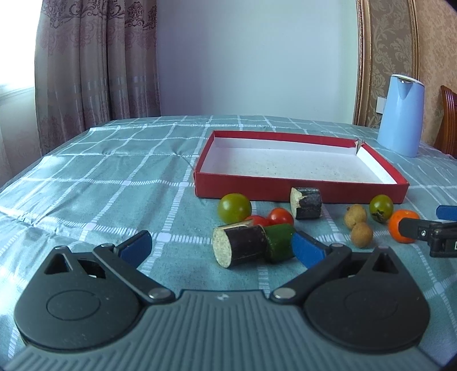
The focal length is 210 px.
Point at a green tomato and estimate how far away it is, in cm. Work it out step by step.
Pixel: (234, 207)
Endpoints: (217, 211), (251, 204)
Apparent span = √((251 - 217)² + (211 - 204)²) = 35 px
Actual span ≈ 3.4 cm
Distance from the camera = focal length · actual span / apparent span = 210 · 3.4 / 35 = 20.4 cm
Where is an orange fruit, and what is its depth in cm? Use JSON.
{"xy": [399, 214], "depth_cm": 17.8}
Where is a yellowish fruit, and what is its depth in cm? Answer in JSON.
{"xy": [356, 214], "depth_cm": 19.4}
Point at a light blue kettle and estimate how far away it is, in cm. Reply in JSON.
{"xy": [400, 129], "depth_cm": 43.1}
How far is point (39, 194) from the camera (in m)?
0.251
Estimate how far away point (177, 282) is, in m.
0.146
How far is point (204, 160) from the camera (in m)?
0.306
